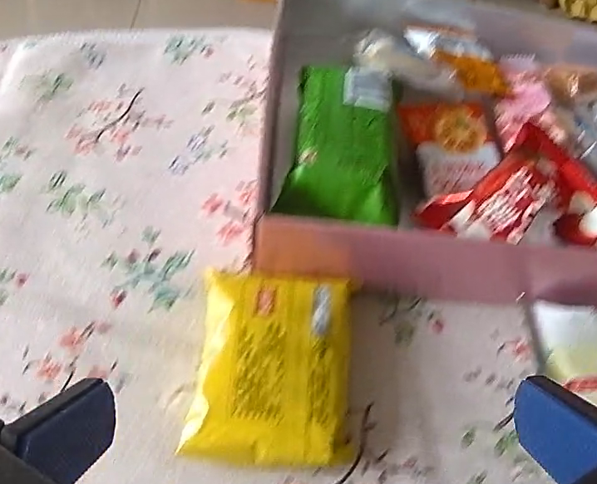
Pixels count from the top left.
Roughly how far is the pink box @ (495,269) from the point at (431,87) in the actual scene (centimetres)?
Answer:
10.0
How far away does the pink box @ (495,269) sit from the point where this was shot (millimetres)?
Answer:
251
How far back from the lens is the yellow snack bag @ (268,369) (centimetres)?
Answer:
22.2
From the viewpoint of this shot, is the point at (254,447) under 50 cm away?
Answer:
Yes.
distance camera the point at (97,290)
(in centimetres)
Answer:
25.9
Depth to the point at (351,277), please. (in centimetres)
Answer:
25.8
